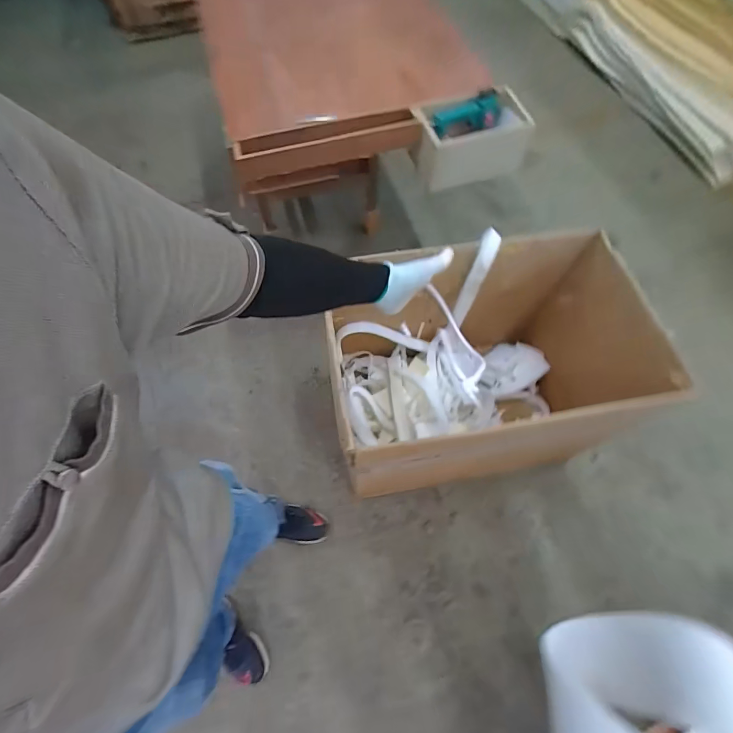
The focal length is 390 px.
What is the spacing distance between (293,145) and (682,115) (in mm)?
2162

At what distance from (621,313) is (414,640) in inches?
44.66

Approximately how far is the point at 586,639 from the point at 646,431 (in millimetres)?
939

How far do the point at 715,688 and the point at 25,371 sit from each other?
0.767m

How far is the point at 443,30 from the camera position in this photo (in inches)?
46.32

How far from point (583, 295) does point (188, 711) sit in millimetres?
1338

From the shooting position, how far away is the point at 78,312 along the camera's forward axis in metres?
0.174

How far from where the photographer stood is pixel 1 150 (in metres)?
0.144

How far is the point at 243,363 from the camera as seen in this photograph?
1.477 meters

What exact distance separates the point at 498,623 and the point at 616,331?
3.085ft

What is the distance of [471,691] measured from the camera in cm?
105.5

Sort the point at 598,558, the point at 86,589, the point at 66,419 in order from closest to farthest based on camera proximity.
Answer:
the point at 66,419 → the point at 86,589 → the point at 598,558

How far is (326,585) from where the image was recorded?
1.192 meters

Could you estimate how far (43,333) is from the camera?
16.1cm

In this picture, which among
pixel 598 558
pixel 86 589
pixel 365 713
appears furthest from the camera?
pixel 598 558

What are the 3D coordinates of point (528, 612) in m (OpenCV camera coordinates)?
(0.477, 0.727, 1.137)

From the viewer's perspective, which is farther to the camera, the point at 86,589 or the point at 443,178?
the point at 443,178

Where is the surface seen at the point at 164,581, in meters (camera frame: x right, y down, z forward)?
(-0.174, 0.186, 0.333)

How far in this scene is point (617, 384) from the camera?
3.921ft

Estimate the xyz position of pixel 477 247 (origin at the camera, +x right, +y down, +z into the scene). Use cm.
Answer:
(28.9, -30.9, 100.1)

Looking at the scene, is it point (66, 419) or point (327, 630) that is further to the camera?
point (327, 630)

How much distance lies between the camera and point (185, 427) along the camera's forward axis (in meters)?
1.365
